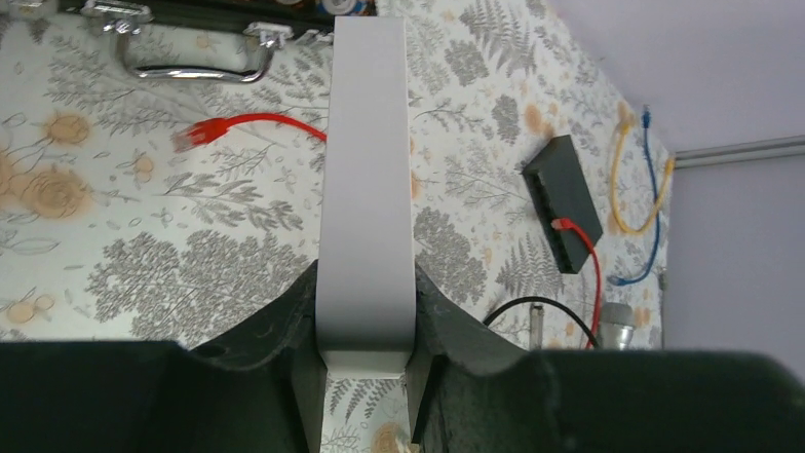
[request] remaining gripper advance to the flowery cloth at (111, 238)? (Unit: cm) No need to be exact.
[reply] about 8 centimeters
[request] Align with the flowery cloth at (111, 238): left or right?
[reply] left
